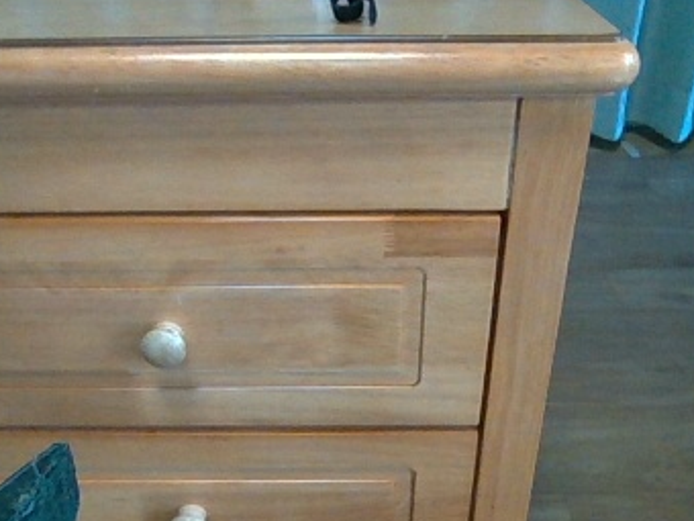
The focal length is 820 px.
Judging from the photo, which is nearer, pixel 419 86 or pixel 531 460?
pixel 419 86

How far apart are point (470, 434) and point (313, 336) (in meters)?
0.12

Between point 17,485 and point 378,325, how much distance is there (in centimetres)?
37.2

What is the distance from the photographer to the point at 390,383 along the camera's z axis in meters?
0.48

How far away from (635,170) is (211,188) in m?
1.20

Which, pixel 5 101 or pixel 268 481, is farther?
pixel 268 481

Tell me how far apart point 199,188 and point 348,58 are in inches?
4.03

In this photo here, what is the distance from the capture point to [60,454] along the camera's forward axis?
9.5 centimetres

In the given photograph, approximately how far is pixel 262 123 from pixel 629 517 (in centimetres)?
56.5

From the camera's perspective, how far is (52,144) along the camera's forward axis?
401 millimetres

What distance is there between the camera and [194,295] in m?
0.44

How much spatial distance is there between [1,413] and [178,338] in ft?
0.44

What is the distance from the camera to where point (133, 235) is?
0.43 metres

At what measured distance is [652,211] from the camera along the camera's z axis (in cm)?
131.3

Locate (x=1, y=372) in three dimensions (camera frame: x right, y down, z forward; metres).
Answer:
(-0.203, 0.066, 0.470)

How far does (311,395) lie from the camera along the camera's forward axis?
18.88 inches

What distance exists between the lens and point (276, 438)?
19.57 inches

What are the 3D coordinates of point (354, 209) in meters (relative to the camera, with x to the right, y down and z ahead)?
(0.004, -0.026, 0.424)

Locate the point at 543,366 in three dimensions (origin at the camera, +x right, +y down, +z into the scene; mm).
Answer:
(114, 62, 472)

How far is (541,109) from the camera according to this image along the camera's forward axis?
39.3 centimetres
